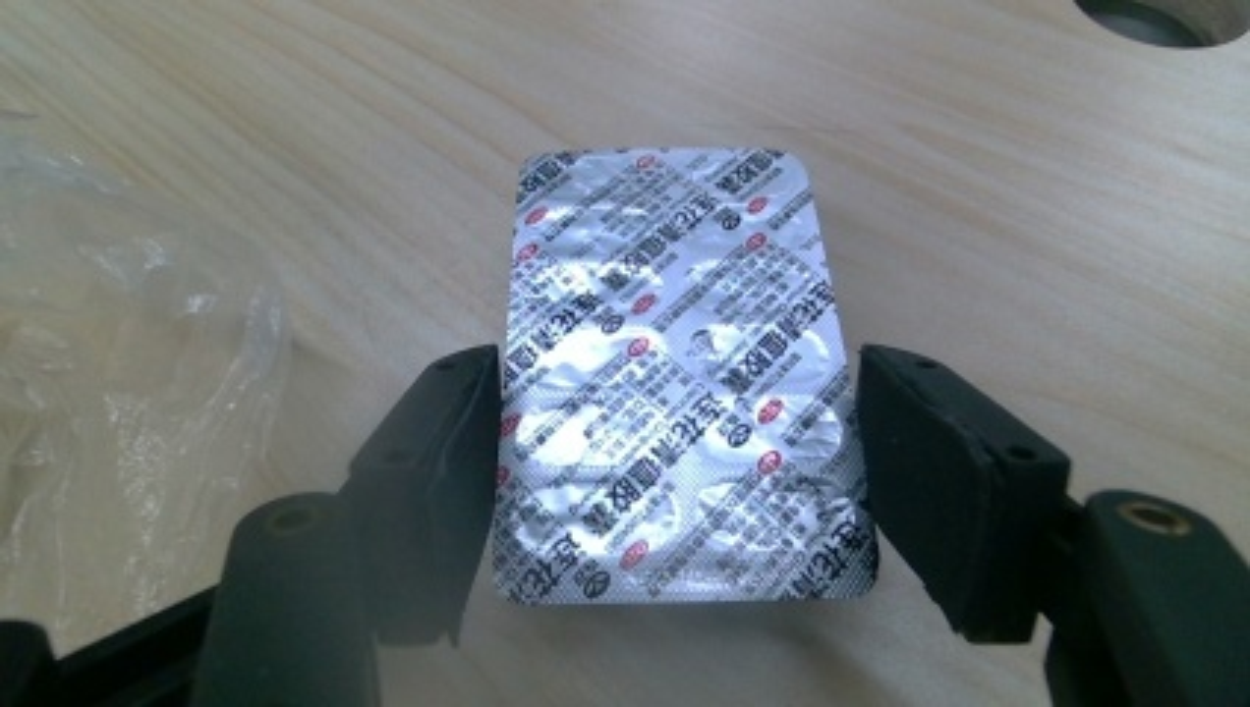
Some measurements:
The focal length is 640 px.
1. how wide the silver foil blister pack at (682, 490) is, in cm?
5.2 cm
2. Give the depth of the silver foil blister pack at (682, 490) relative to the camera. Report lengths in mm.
89 mm
